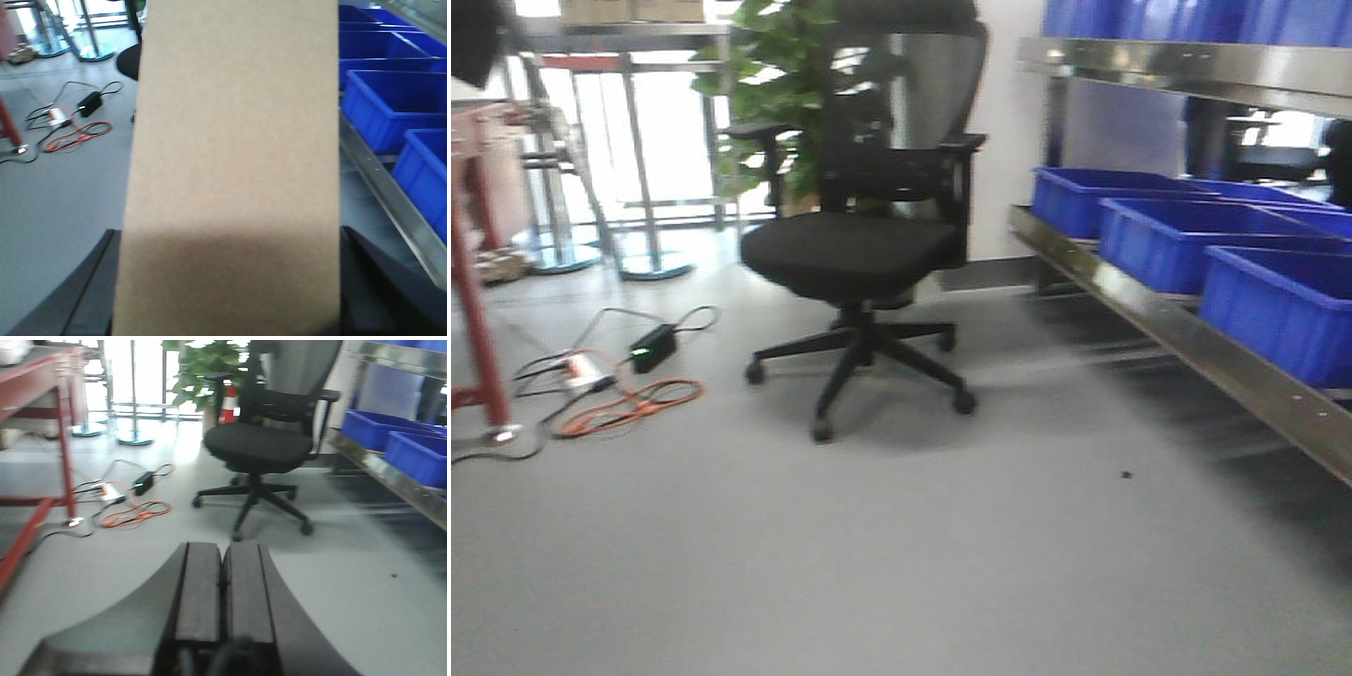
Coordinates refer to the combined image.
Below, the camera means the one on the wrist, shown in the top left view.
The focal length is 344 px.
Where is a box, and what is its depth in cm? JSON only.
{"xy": [237, 139], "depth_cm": 7.5}
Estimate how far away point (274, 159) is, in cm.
7.4
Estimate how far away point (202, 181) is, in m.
0.078
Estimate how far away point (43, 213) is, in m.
1.203
